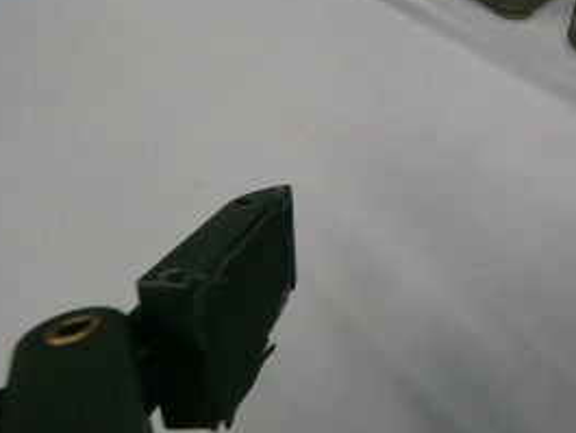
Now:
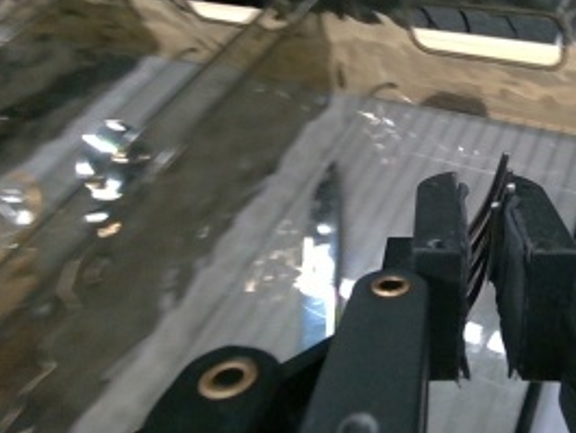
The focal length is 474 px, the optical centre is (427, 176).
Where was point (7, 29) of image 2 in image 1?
out of view
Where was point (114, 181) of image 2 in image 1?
out of view
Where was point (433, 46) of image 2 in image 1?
out of view
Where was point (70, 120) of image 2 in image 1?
out of view
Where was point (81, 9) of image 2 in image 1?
out of view
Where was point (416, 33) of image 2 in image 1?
out of view
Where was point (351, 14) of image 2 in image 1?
out of view
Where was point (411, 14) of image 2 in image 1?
out of view
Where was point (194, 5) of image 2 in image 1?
out of view
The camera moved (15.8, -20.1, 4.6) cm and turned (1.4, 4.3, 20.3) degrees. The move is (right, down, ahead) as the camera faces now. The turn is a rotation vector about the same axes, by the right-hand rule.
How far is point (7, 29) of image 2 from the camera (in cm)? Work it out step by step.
In image 1: out of view, so can't triangulate
Depth by eye: about 28.0 cm
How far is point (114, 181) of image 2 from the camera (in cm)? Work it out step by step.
In image 1: out of view, so can't triangulate
Depth by eye: about 18.2 cm
